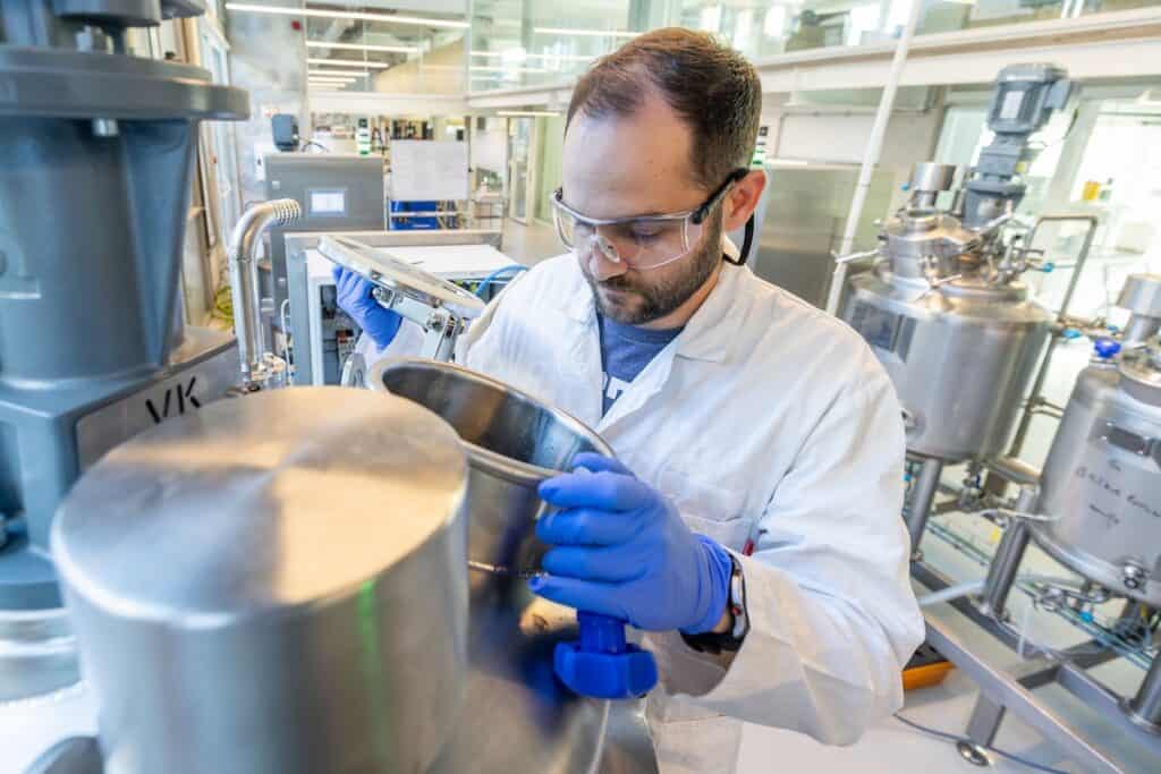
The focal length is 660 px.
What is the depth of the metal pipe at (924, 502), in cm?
232.4
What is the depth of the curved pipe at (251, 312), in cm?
67.7
